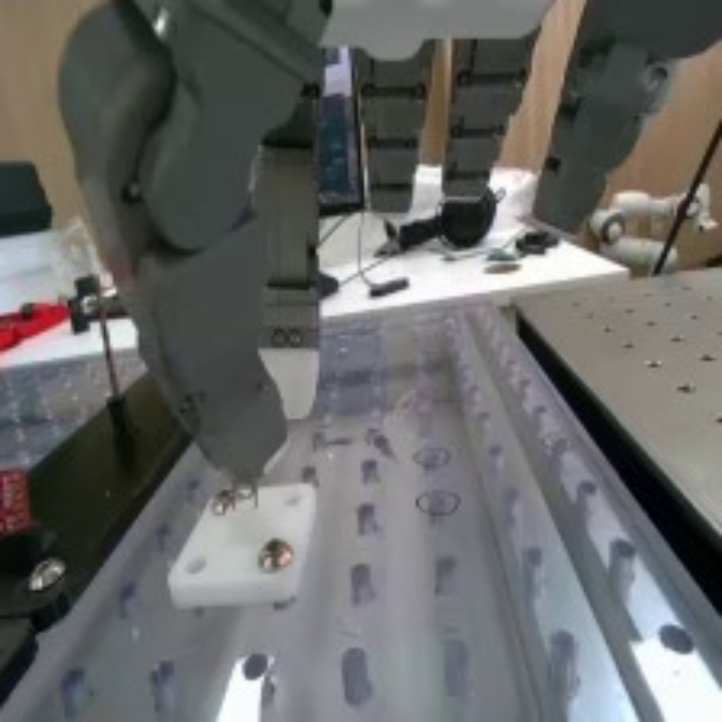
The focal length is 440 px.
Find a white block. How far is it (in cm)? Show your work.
Pixel: (233, 549)
Opposite edges: (183, 549), (309, 543)
Apparent size = √((309 − 183)² + (549 − 543)²) = 126 px
Physical size ≈ 4.0 cm
Distance from the camera = focal length × physical size ÷ apparent size = 440 × 4.0 ÷ 126 = 14.0 cm
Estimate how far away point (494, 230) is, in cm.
98.3
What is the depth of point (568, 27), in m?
2.144
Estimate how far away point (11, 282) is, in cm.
112.3
